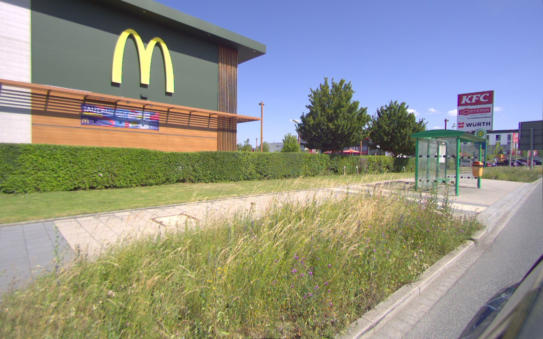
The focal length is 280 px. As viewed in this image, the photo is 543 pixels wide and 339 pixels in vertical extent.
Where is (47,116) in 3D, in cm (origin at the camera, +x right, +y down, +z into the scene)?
(-1044, -229, 1332)

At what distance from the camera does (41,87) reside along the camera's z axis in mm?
12335

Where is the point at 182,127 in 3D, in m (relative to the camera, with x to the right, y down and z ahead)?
(-5.42, -2.38, 17.86)

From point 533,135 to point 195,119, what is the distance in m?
41.0

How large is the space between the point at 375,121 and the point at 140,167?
21.8 m

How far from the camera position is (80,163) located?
9.14 meters

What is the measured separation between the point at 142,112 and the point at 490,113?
91.3 m

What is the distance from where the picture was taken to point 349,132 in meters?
17.8

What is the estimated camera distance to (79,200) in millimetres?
7461

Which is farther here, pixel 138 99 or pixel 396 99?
pixel 396 99

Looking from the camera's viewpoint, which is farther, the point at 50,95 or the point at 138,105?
the point at 138,105

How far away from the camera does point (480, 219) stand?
6.67 meters

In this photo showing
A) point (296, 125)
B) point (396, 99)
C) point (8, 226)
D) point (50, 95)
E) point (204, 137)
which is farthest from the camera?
point (396, 99)

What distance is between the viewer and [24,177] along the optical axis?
8.37 m

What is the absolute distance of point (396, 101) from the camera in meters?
26.2

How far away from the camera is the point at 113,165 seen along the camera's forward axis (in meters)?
9.82

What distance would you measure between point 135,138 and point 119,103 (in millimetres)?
1992

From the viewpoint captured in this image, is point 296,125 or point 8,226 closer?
point 8,226

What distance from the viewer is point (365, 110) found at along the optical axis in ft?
62.3

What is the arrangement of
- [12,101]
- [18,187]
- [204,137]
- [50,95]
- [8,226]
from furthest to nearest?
[204,137]
[50,95]
[12,101]
[18,187]
[8,226]

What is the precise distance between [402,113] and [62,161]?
24864mm

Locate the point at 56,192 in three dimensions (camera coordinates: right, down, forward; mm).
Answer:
(-6475, 777, 8621)

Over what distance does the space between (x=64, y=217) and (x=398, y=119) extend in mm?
26272
